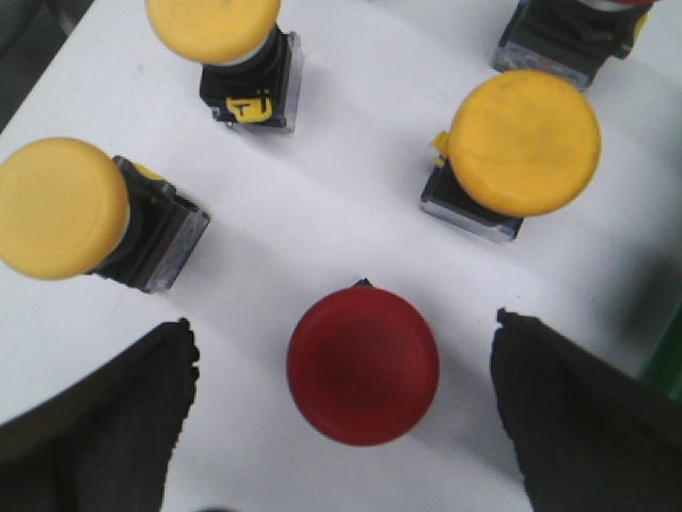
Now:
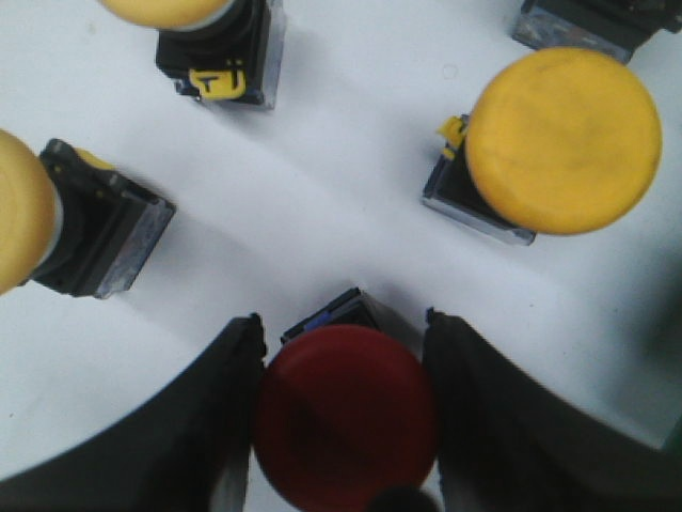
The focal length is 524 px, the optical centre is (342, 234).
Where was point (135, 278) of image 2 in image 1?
[175, 278]
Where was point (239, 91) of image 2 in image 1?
[267, 115]
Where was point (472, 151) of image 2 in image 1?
[453, 151]
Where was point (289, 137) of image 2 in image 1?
[306, 155]
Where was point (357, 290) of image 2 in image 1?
[366, 280]
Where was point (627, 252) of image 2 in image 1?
[600, 248]
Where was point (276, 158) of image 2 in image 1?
[296, 173]
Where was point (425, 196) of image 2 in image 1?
[422, 201]
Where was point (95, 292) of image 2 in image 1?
[145, 286]
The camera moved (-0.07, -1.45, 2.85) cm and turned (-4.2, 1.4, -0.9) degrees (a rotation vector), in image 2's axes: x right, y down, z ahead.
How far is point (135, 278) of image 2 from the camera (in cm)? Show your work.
Same point in image 1: (175, 278)
Lens distortion: small
Without the rotation = (175, 278) rotated by (4.2, -1.4, 0.9) degrees = (161, 237)
Parallax in y = 237 - 278 = -41 px
Pixels from centre = 237 - 234 = 3 px
Depth = (focal length * move down - pixels from centre * move ahead) / parallax = (524 * (-1.45) - 3 * 2.85) / (-41) = (-759.8 - 8.55) / (-41) = -768.35 / (-41) = 18.7 cm
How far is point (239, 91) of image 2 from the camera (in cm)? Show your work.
Same point in image 1: (267, 115)
Lens distortion: small
Without the rotation = (267, 115) rotated by (4.2, -1.4, 0.9) degrees = (254, 72)
Parallax in y = 72 - 91 = -19 px
Pixels from centre = 72 - 234 = -162 px
Depth = (focal length * move down - pixels from centre * move ahead) / parallax = (524 * (-1.45) - (-162) * 2.85) / (-19) = (-759.8 - (-461.7)) / (-19) = -298.1 / (-19) = 15.7 cm
